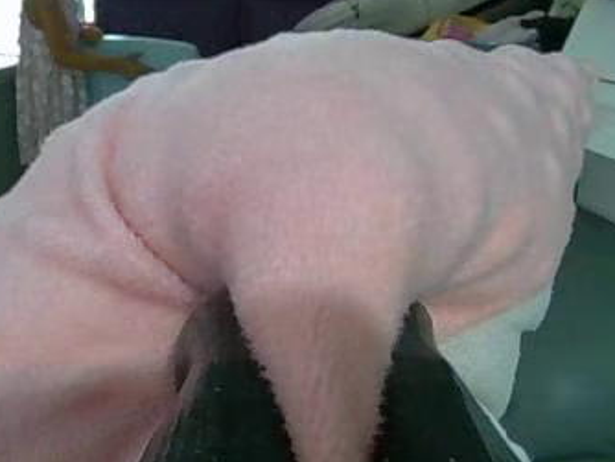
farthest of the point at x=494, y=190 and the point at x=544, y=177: The point at x=544, y=177.
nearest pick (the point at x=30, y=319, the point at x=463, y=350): The point at x=30, y=319.
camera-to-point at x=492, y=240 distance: 11.2 centimetres.
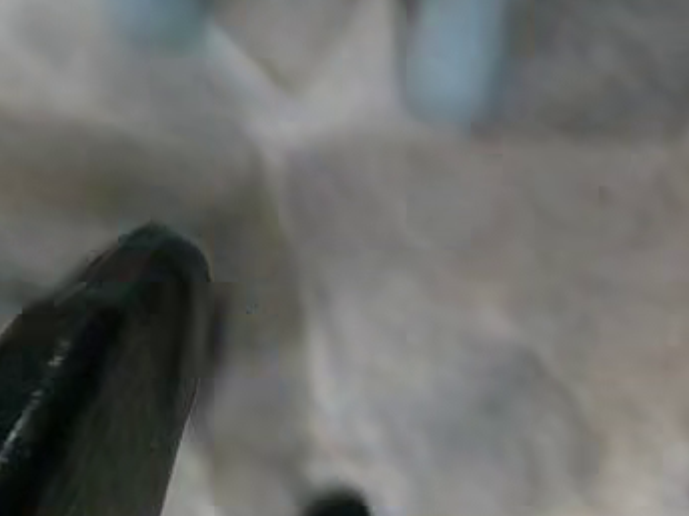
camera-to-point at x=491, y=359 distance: 68.9 centimetres.
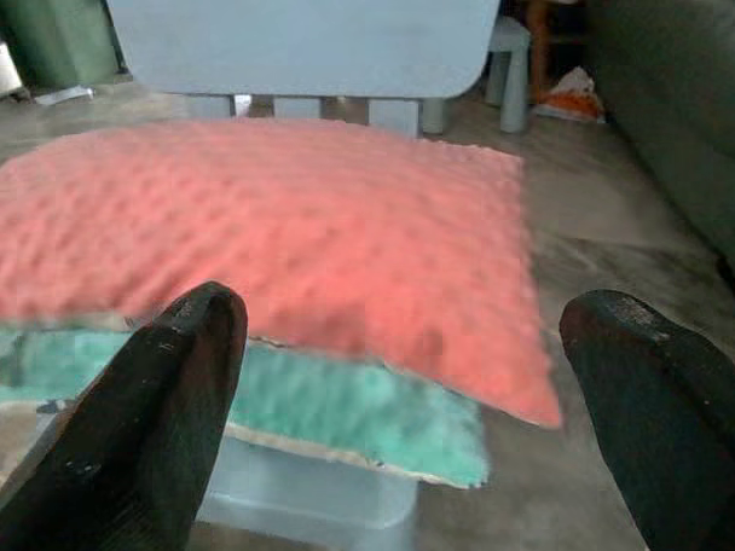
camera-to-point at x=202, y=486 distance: 8.1 centimetres.
